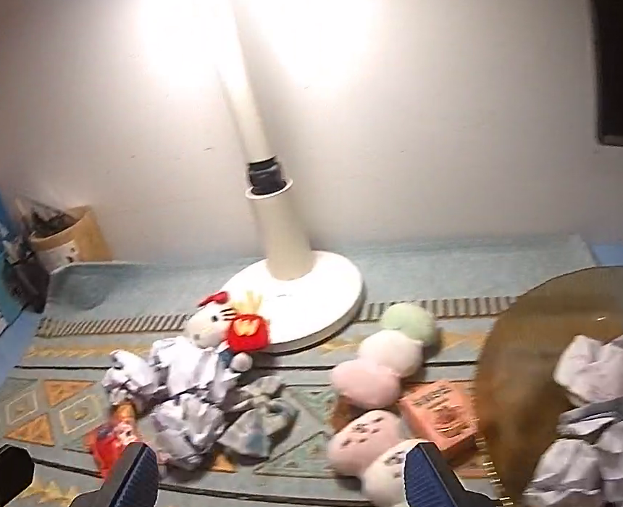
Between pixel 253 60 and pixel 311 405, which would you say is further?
pixel 253 60

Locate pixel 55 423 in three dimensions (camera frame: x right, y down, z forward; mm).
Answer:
(-255, 161, 367)

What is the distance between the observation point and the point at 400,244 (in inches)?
19.78

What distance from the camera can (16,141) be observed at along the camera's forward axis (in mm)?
519

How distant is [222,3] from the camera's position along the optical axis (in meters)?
0.335

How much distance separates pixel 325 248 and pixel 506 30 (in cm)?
31.6

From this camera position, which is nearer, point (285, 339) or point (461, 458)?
point (461, 458)

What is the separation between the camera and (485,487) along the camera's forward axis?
244 mm

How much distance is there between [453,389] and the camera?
298 millimetres

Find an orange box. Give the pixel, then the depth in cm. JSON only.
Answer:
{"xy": [440, 414], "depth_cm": 28.1}

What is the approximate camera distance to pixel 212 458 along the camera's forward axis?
0.306 m

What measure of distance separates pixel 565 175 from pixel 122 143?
504 millimetres

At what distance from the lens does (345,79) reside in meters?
0.424

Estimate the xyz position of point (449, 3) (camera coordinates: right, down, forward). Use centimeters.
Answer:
(13.1, -24.0, 36.1)

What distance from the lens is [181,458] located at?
0.940ft

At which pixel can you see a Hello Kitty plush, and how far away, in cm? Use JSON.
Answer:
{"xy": [218, 328], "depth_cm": 37.2}

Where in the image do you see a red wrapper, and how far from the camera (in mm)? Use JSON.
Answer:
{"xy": [110, 439], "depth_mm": 306}

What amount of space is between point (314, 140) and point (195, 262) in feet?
0.747

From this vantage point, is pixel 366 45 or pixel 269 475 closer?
pixel 269 475

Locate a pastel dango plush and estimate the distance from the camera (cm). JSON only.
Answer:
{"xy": [366, 445], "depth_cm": 26.2}

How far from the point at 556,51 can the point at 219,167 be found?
1.258 ft

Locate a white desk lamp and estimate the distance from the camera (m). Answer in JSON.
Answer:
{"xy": [288, 254], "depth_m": 0.454}
